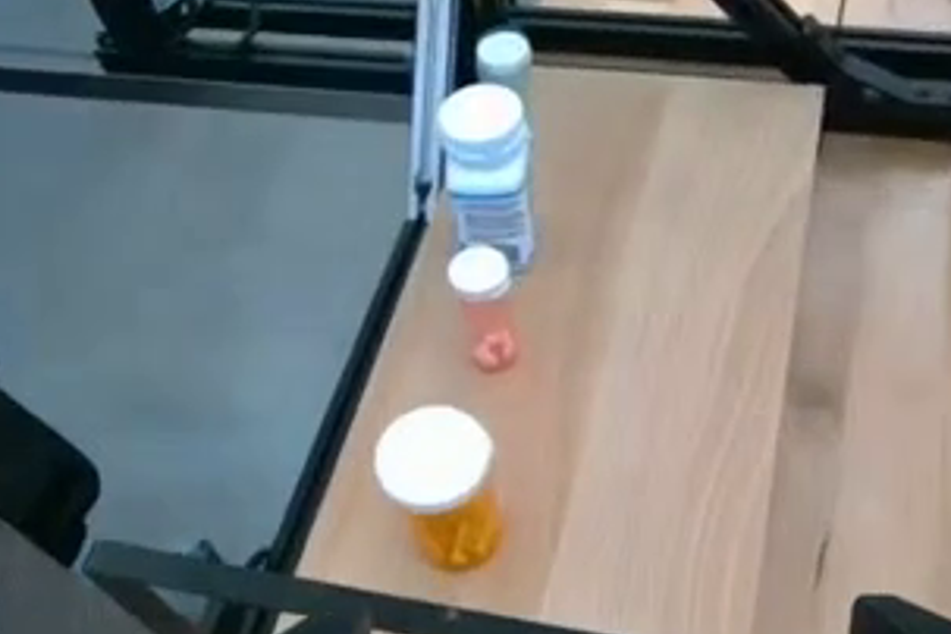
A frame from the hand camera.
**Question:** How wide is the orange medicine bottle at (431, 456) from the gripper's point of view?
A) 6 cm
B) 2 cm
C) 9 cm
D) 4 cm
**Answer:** D) 4 cm

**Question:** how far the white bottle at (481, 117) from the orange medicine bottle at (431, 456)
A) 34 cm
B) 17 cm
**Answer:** B) 17 cm

